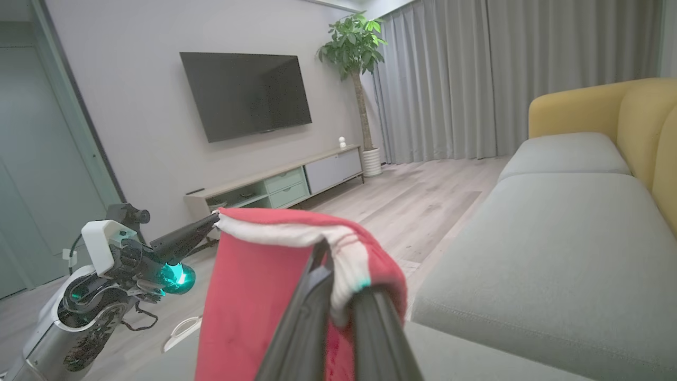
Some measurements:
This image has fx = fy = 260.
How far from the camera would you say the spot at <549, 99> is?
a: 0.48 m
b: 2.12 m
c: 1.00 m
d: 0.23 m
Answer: b
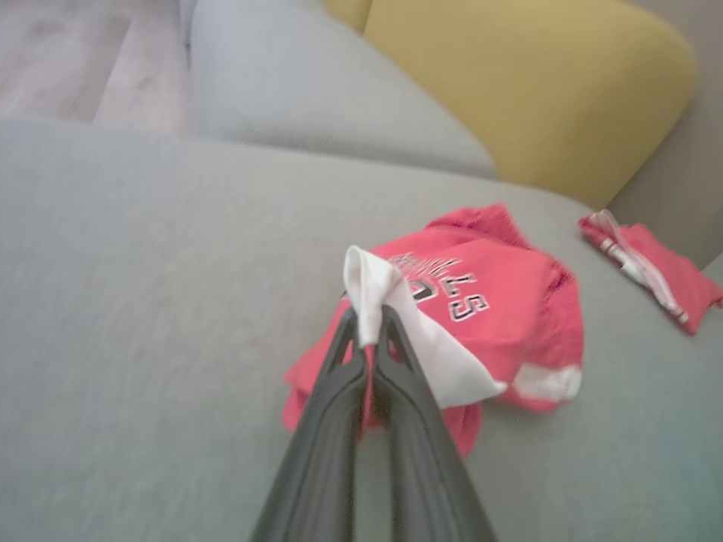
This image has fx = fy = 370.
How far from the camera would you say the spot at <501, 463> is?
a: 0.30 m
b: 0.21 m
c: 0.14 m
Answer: b
